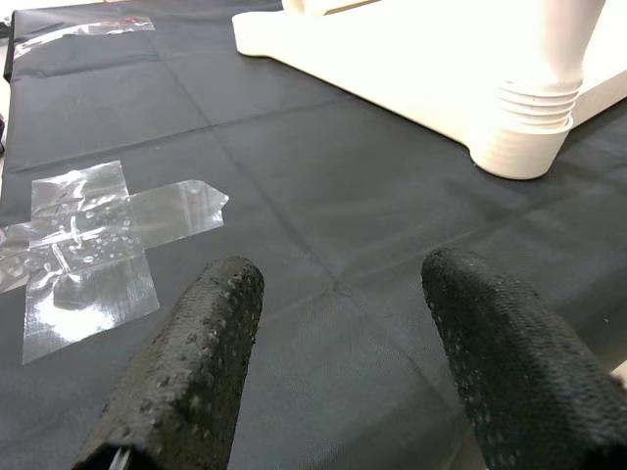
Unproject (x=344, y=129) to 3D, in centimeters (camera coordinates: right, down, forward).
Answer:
(1.9, -8.1, 31.0)

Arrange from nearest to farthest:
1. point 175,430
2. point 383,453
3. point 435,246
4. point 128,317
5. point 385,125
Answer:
point 175,430 < point 383,453 < point 128,317 < point 435,246 < point 385,125

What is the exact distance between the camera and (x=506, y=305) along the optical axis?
0.07 metres

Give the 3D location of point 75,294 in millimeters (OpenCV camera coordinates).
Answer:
(-115, 29, 183)

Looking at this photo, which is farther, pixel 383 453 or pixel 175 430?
pixel 383 453

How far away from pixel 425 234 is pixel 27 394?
19.4cm

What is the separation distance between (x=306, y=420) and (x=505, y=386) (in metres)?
0.09

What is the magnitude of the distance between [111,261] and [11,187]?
109 mm

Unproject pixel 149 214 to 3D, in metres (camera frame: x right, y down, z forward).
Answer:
(-0.099, -0.011, 0.228)

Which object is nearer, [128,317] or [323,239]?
[128,317]

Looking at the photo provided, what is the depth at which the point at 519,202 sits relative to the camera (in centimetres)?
24.2

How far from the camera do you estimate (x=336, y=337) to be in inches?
6.68

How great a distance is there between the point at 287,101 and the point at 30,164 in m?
0.20

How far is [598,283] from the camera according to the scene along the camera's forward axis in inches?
7.68

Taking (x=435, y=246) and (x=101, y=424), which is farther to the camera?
(x=435, y=246)

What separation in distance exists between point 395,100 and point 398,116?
1.4 centimetres

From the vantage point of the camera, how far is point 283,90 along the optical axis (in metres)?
0.36

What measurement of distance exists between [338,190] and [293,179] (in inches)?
1.23

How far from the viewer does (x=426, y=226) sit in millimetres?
224

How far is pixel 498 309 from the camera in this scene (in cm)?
7.2

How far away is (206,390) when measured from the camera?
0.06m

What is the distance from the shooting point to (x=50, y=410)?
0.468 ft

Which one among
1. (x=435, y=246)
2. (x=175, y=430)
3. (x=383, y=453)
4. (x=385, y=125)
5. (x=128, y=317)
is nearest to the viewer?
(x=175, y=430)
